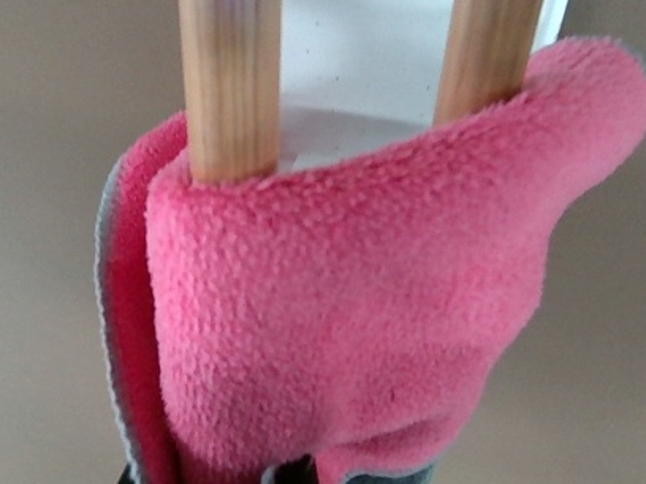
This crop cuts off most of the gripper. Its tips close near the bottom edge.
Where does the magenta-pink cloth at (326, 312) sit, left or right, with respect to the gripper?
right
